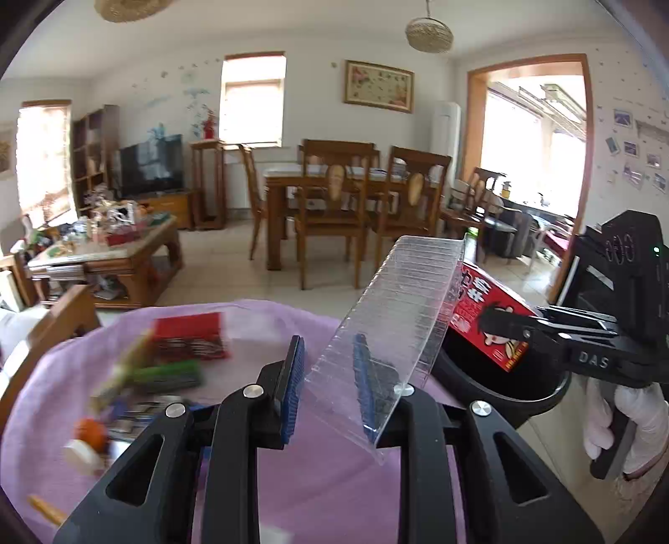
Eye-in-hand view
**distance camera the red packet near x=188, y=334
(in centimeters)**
25.6 cm.

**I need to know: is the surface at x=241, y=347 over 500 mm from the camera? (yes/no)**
No.

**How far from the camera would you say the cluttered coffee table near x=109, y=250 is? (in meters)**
1.227 m.

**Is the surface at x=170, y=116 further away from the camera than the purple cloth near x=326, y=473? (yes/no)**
Yes.

